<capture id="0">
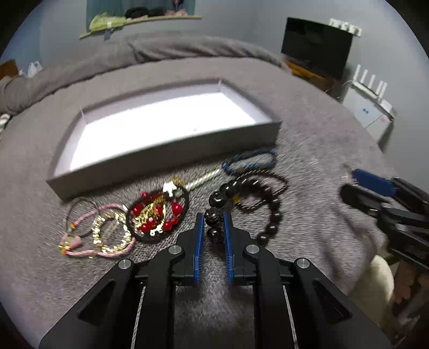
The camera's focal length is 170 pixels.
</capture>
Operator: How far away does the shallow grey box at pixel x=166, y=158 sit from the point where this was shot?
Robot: 16.0 centimetres
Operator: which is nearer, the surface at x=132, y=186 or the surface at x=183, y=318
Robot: the surface at x=183, y=318
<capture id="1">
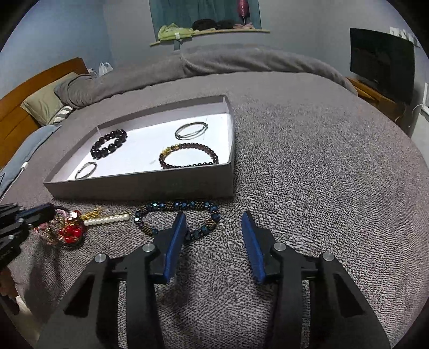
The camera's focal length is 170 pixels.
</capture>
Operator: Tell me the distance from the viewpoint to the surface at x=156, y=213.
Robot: 14.2 centimetres
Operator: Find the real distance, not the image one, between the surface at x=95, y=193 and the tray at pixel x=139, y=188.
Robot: 6.6 centimetres
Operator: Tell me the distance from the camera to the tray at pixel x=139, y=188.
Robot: 13.8 centimetres
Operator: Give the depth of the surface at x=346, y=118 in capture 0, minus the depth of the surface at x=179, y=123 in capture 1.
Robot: 7.0 centimetres
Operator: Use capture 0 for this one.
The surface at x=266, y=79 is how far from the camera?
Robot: 44.0 centimetres
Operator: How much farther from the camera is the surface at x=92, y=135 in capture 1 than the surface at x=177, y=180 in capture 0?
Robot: 12.2 centimetres
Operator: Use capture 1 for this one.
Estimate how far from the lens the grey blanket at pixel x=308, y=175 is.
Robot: 14.3 centimetres
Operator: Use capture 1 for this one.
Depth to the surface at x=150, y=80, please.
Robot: 67.7 centimetres
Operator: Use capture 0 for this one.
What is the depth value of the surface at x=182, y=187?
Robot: 15.4 centimetres
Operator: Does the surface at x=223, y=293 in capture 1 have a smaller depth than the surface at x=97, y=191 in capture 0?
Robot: yes
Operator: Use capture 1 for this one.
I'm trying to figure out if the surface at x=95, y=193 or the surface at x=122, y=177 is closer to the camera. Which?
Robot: the surface at x=122, y=177
